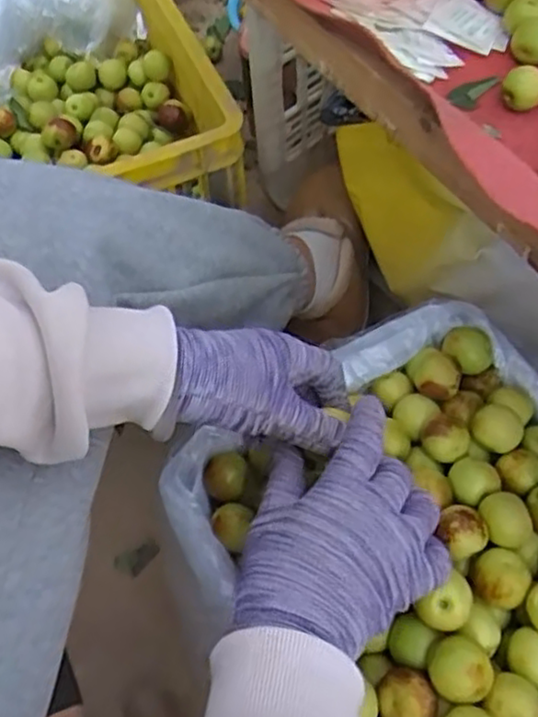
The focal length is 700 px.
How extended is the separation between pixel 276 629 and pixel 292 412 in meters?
0.119

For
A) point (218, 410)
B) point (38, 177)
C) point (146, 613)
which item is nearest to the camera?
point (218, 410)

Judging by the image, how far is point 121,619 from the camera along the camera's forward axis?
69.0 cm

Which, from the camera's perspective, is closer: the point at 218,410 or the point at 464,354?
the point at 218,410

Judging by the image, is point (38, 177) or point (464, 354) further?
point (464, 354)

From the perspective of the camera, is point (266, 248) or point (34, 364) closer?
point (34, 364)

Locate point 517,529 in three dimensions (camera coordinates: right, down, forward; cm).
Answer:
(15.7, 10.7, 46.6)

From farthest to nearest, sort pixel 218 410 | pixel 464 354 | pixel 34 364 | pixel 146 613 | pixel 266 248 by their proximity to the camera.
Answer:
pixel 146 613, pixel 266 248, pixel 464 354, pixel 218 410, pixel 34 364

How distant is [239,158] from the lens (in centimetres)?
66.9

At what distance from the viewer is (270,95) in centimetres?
82.4

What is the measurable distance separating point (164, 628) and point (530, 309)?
452 millimetres

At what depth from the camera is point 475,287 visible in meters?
0.677

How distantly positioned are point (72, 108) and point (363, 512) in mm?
571

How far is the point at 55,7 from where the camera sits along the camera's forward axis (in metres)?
0.737

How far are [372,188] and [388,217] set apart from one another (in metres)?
0.033

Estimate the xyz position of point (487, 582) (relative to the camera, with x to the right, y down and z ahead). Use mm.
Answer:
(135, 136, 457)

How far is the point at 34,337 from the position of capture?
1.174ft

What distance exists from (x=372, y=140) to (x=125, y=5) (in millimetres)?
391

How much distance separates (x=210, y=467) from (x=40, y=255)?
184mm

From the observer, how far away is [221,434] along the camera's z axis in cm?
52.4

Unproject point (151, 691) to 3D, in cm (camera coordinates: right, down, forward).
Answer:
(-10.4, 29.1, 65.3)

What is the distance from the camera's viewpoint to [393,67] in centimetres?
47.2

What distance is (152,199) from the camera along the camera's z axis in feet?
1.721
